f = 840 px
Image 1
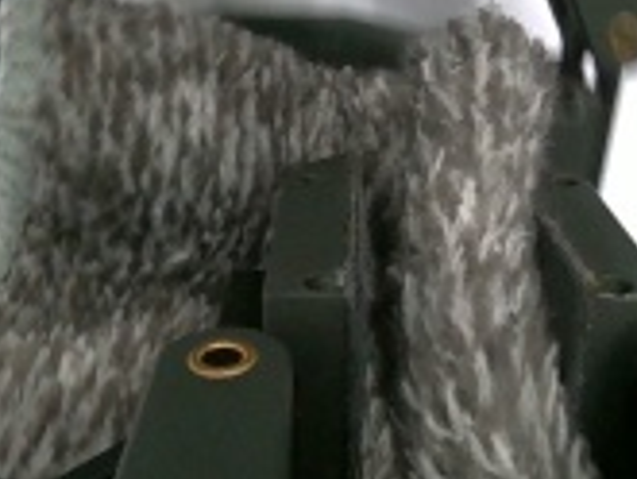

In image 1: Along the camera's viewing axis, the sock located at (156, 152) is 9.1 cm out.
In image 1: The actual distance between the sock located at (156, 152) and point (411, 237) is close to 3.0 cm.
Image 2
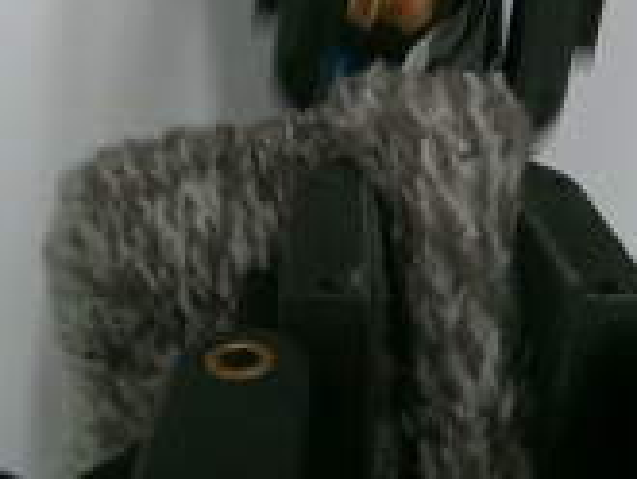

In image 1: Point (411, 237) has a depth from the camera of 8.0 cm.
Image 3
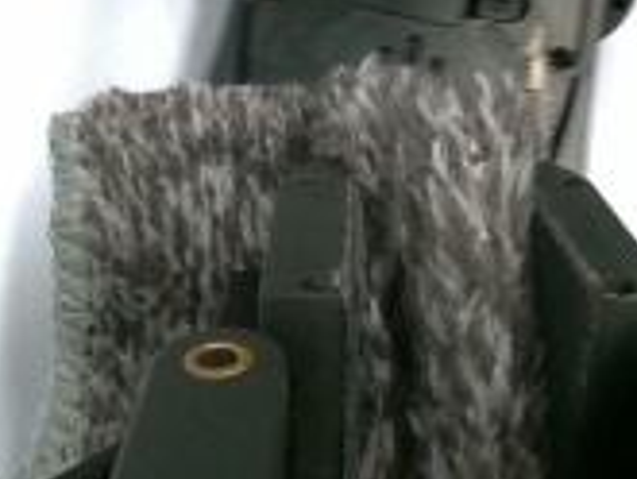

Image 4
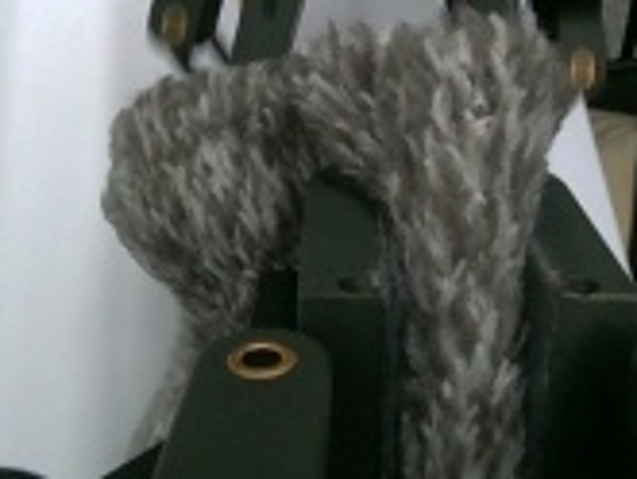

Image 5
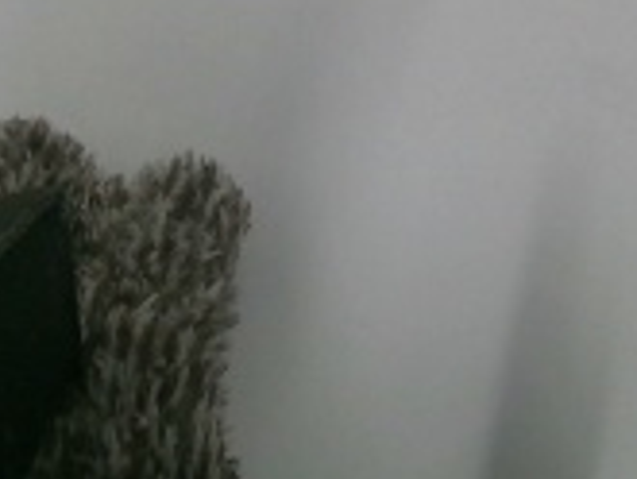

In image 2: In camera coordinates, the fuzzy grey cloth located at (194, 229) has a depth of 9.7 cm.
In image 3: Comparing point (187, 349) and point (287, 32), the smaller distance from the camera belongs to point (187, 349).
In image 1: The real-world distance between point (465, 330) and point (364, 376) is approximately 1.1 cm.
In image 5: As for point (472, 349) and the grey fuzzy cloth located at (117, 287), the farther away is point (472, 349).
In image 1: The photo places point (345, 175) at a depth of 9.0 cm.
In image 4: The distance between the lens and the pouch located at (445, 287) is 8.5 cm.
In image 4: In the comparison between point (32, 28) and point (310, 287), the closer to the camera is point (310, 287).
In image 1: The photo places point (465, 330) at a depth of 7.5 cm.
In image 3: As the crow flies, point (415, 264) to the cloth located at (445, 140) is 1.4 cm.
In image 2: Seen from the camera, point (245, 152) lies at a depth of 10.2 cm.
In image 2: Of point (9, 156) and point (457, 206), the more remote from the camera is point (9, 156).
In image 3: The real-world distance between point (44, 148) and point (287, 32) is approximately 5.9 cm.
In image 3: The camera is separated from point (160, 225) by 9.8 cm.
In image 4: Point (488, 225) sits 8.6 cm from the camera.
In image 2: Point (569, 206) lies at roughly 9.1 cm from the camera.
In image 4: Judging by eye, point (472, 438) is 8.4 cm from the camera.
